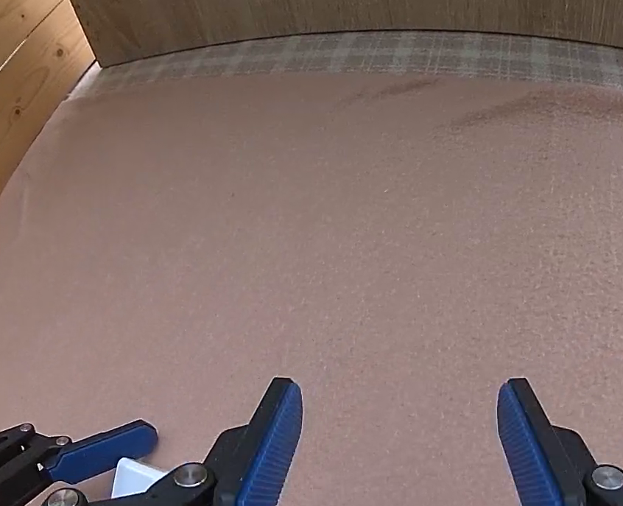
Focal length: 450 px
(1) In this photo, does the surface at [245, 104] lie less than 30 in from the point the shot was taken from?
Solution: Yes.
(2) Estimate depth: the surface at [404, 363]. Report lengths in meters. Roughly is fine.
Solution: ~0.19 m.
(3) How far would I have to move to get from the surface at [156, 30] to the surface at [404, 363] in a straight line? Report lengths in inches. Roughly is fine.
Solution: ~15 in.
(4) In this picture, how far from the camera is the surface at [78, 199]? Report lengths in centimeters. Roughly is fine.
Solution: ~34 cm.
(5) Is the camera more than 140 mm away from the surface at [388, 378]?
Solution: Yes.
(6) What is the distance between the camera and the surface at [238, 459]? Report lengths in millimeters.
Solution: ~88 mm.
